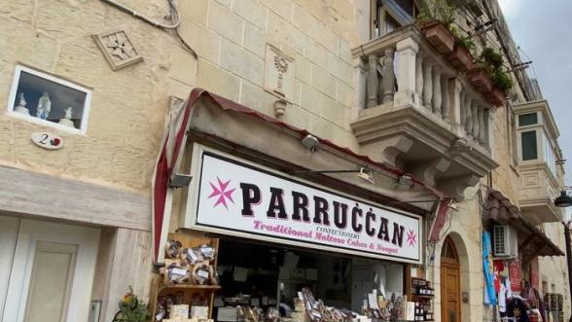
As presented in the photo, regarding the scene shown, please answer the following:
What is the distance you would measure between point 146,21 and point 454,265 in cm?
775

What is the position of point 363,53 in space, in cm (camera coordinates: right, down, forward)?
(135, -184, 752)

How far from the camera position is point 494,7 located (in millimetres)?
14737

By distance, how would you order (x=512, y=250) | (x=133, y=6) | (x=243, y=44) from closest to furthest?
(x=133, y=6)
(x=243, y=44)
(x=512, y=250)

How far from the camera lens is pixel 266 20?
618 centimetres

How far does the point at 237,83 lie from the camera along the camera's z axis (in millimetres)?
5594

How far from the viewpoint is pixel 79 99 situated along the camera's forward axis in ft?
13.8

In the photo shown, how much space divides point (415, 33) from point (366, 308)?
14.5 ft

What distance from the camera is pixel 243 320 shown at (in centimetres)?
524

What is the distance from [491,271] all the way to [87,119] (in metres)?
9.67

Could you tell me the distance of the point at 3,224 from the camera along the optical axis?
3917 millimetres

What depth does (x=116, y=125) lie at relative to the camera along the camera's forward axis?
4.35 m

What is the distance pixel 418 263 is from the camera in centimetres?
746

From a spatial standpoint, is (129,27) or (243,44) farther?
(243,44)

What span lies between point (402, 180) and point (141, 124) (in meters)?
4.22

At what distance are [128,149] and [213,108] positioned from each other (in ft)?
3.08

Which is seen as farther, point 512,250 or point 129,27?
point 512,250

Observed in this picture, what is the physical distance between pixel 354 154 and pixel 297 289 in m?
2.83

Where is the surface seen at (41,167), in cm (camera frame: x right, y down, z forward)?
(-196, 7, 383)

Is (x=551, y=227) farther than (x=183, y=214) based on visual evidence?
Yes

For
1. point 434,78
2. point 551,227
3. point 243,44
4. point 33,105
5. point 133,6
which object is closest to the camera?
point 33,105

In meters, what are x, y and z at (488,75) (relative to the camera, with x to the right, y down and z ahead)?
(4.08, -1.72, 8.44)

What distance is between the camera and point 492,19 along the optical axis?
12.7 meters
